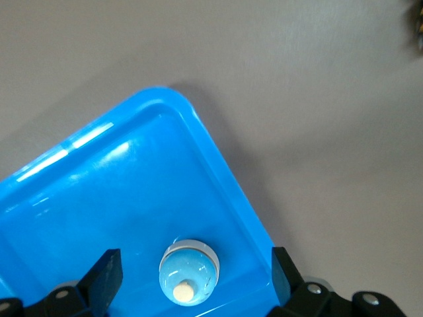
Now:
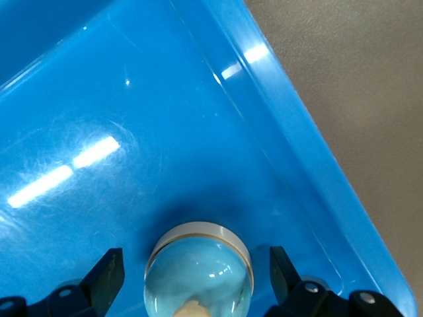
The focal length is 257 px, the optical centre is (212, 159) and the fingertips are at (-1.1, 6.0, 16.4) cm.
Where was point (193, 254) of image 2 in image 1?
[186, 258]
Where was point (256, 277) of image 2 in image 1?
[221, 272]
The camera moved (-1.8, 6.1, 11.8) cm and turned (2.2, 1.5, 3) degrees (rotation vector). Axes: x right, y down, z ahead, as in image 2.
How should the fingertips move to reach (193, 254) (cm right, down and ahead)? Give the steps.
In image 1: (186, 258)
Lens distortion: small, but the shift is too small to rely on once the turn is undone
Depth by eye ≈ 13.5 cm
Right of the camera = (x - centre x) × depth / focal length = (193 - 212) × 13.5 / 257 = -1.0 cm
Down from the camera = (y - centre y) × depth / focal length = (254 - 159) × 13.5 / 257 = 5.0 cm
Offset = (right, down, depth) - fingertips = (-1.0, 5.0, 13.5) - (-1.1, 6.0, 16.4) = (0.1, -1.0, -2.9) cm
Is that point where the fingertips would close? maybe
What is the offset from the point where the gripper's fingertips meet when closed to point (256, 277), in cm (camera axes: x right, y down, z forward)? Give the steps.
In image 1: (221, 272)
Lens distortion: small
With the camera's turn undone = (221, 272) rotated by (-2.2, -1.5, -3) degrees = (221, 283)
Shift in x = 221 - 256 = -35 px
Pixels from centre = 221 - 212 = 9 px
Depth = (focal length × move right - pixels from centre × move ahead) / shift = (257 × (-1.8) - 9 × 11.8) / (-35) = (-462.6 - 106.2) / (-35) = -568.8 / (-35) = 16.3 cm
Right of the camera = (x - centre x) × depth / focal length = (256 - 212) × 16.3 / 257 = 2.8 cm
Down from the camera = (y - centre y) × depth / focal length = (277 - 159) × 16.3 / 257 = 7.5 cm
Offset = (right, down, depth) - fingertips = (2.8, 7.5, 16.3) - (-1.1, 6.0, 16.4) = (3.9, 1.5, -0.1) cm
Is that point where the fingertips would close? maybe
